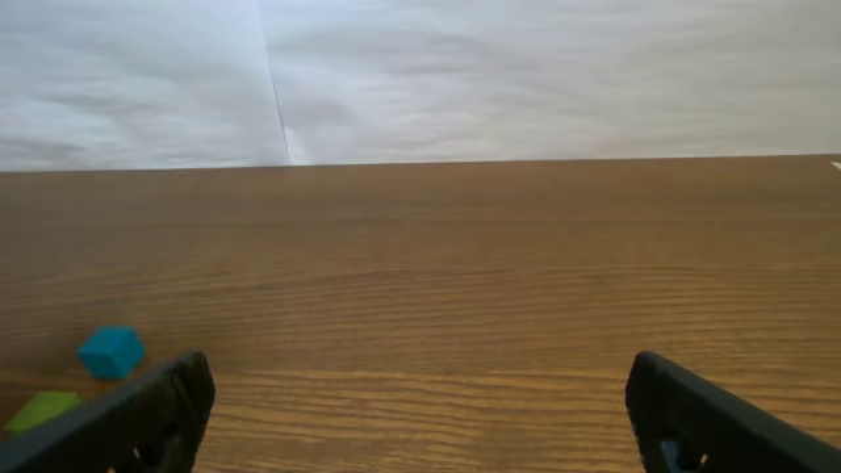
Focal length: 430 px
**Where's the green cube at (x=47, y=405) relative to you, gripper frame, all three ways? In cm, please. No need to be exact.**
Left: 23 centimeters, down: 14 centimeters and forward: 11 centimeters

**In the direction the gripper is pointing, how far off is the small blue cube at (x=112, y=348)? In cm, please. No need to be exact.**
Approximately 16 centimeters

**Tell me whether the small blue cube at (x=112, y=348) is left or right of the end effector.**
Left

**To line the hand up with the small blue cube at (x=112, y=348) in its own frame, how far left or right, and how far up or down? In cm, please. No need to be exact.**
Left: 23 centimeters and down: 14 centimeters

